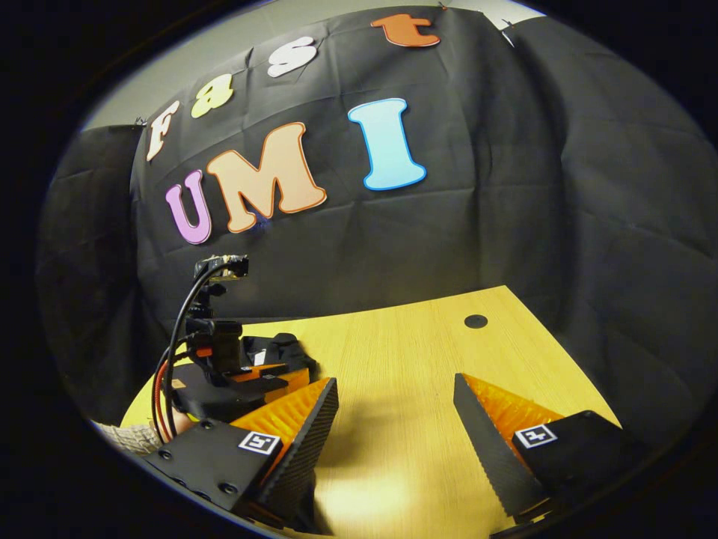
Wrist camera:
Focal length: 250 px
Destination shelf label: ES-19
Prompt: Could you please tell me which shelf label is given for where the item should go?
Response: The item should go to the shelf labelled ES-19.

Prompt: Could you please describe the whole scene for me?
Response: A wide-angle view shows a light wooden table in front of a black cloth backdrop decorated with colourful letters. Two black and orange gripper fingers reach in from the bottom, and another black and orange device with cables is on the left. Part of a person's sleeve is visible at the lower left.

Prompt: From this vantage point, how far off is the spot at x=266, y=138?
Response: Approximately 636 mm

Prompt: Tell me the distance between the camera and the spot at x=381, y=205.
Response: Approximately 650 mm

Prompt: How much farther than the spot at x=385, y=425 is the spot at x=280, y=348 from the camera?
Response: Approximately 226 mm

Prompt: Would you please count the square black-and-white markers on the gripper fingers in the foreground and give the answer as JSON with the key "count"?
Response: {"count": 2}

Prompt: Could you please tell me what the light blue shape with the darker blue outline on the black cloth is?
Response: The letter I

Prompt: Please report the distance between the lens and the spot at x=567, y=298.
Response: Approximately 630 mm

